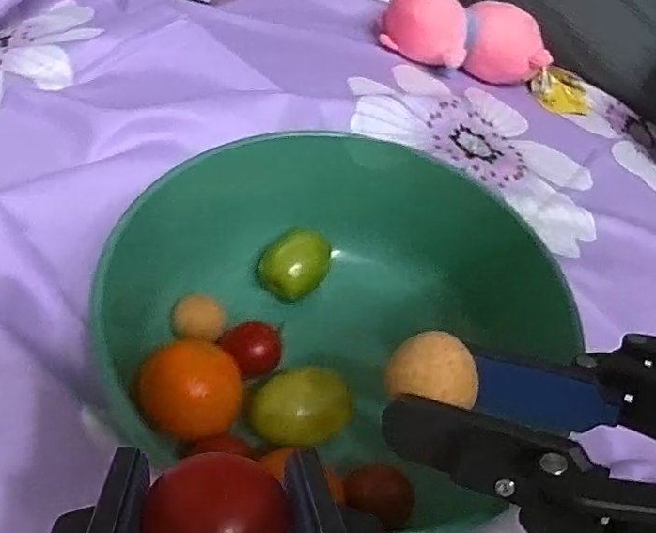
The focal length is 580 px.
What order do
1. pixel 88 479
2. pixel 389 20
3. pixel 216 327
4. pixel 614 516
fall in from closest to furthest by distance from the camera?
pixel 614 516 → pixel 88 479 → pixel 216 327 → pixel 389 20

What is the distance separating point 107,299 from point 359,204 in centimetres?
15.1

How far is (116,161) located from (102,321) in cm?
17.3

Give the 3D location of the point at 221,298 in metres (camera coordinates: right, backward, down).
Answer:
(-0.054, -0.293, 0.016)

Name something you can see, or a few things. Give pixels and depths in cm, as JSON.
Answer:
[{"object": "yellow-green fruit", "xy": [302, 406], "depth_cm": 23.9}, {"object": "green bowl", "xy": [507, 235], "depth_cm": 27.6}, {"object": "green fruit", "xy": [295, 263], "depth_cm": 29.7}, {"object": "small red tomato", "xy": [253, 348], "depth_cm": 26.3}]

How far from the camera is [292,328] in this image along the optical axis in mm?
297

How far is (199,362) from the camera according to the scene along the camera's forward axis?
0.234m

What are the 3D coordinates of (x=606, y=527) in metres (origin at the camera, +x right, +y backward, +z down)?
(0.062, -0.105, 0.053)

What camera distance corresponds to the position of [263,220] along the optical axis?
303 millimetres

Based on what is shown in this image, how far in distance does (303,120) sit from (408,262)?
140mm

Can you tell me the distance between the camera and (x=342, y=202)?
31.3 centimetres

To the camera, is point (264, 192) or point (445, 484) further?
point (264, 192)

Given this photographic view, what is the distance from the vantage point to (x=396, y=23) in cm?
54.5

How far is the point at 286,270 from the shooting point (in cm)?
29.5

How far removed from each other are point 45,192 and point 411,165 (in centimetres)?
20.9

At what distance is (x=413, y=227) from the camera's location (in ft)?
1.027

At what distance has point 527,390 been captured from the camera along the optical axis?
158 millimetres

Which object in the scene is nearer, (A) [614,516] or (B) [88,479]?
(A) [614,516]
